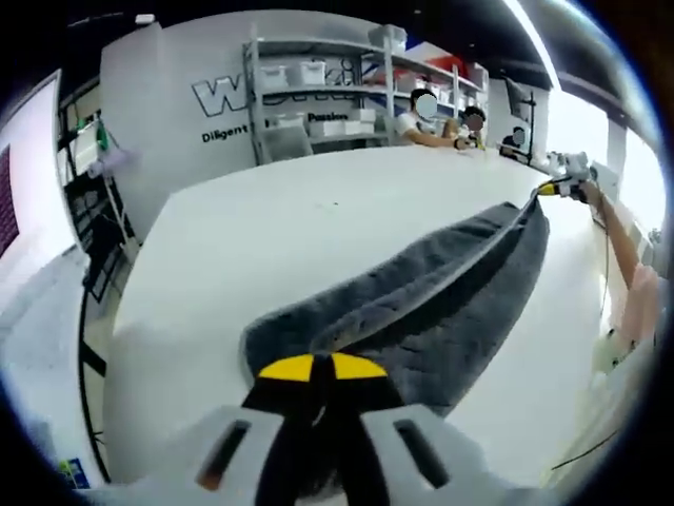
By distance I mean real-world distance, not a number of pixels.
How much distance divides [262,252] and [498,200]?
0.646m

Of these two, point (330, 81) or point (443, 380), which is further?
point (330, 81)

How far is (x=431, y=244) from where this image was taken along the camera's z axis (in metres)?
0.325

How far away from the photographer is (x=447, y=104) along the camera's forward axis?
2570mm

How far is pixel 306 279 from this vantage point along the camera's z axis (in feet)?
0.965

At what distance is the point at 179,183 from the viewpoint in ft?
6.285

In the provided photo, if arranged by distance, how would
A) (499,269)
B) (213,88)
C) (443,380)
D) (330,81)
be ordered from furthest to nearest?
(330,81)
(213,88)
(499,269)
(443,380)

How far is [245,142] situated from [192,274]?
236.3 cm

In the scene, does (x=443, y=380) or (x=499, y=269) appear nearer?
(x=443, y=380)

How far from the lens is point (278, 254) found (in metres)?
0.345

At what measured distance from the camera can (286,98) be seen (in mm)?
2099

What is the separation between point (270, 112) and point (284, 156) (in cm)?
114.8

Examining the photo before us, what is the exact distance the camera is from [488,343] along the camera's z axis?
0.181 m

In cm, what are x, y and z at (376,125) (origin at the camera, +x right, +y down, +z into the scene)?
(54.5, -153.7, 232.3)

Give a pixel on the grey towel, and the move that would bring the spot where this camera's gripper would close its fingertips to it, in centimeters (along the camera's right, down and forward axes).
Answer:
(422, 310), offset (10.3, 1.2, 10.0)

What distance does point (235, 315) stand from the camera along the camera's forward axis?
0.812ft

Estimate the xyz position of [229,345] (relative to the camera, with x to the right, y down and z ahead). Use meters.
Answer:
(-0.113, 0.102, 0.212)

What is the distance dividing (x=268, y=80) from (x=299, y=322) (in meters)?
2.161
